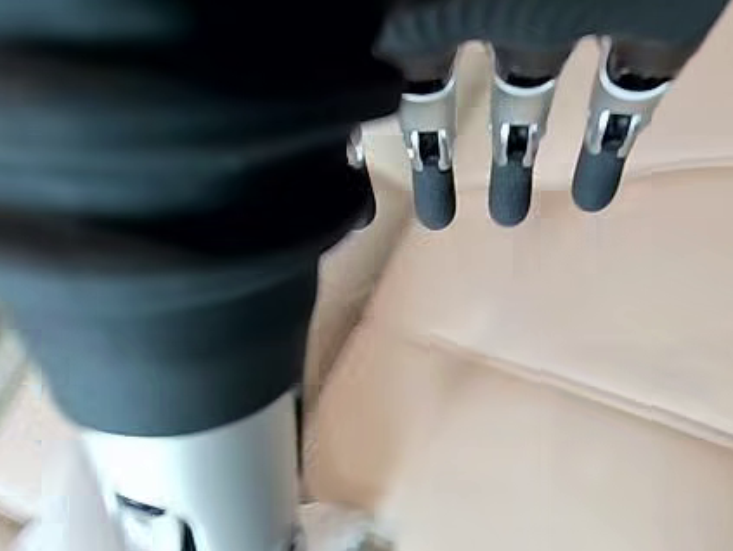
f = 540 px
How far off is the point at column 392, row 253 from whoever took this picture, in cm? around 64.2 centimeters
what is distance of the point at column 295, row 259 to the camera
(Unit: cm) around 6.0 centimeters
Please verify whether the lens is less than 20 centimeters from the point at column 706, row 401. no
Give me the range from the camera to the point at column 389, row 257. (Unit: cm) around 64.6 centimeters
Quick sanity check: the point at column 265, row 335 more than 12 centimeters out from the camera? no
